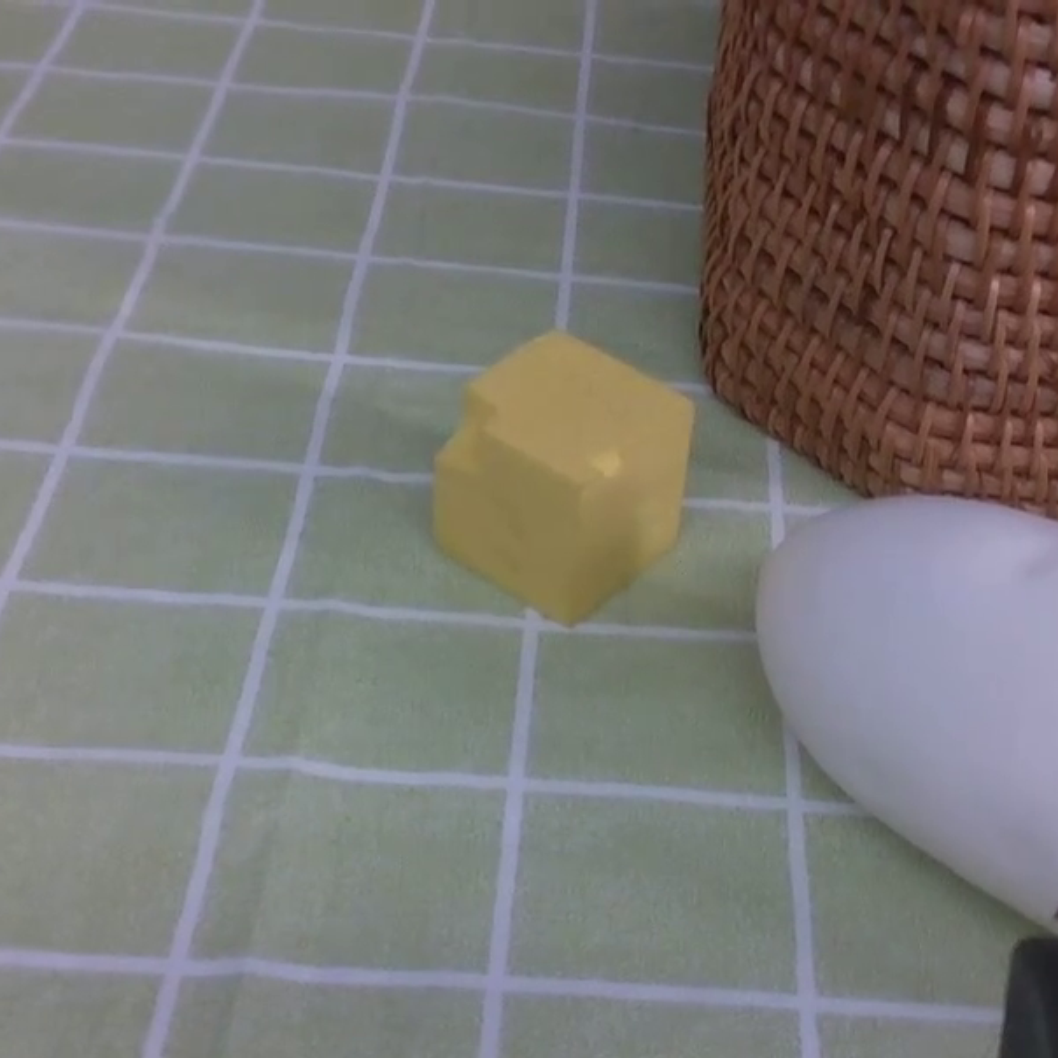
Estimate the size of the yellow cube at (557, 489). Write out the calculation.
Actual size ≈ 4.6 cm
Edge pixels: (504, 587), (626, 364)
Size in pixels = √((626 − 504)² + (587 − 364)²) = 254 px
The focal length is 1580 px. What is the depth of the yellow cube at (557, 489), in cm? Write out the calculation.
Distance = focal length × actual size / size in pixels = 1580 × 4.6 / 254 = 28.6 cm
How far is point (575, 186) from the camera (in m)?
0.40
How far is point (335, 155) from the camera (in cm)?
40.2
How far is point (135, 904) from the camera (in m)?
0.24
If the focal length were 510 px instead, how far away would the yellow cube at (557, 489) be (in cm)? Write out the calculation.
Distance = focal length × actual size / size in pixels = 510 × 4.6 / 254 = 9.2 cm
